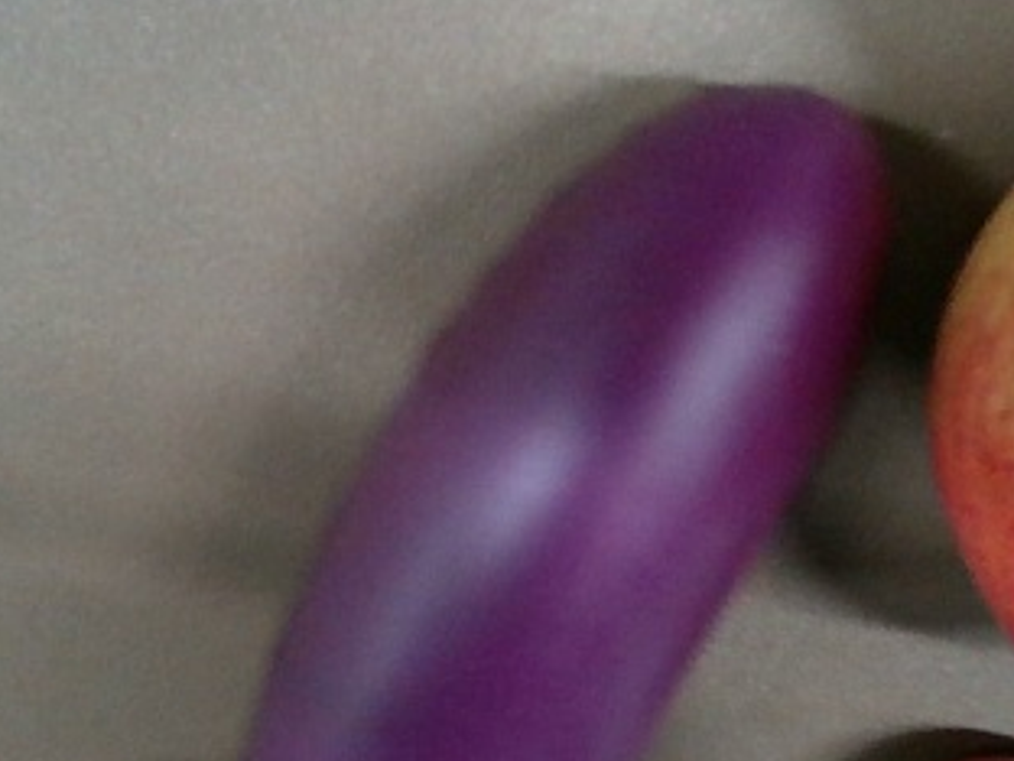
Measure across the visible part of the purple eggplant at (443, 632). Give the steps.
True size ≈ 3.6 cm
Opposite edges: (313, 571), (650, 731)
Size in pixels = √((650 - 313)² + (731 - 571)²) = 373 px
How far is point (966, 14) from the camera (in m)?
0.125
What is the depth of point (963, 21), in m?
0.125
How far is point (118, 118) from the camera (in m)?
0.136
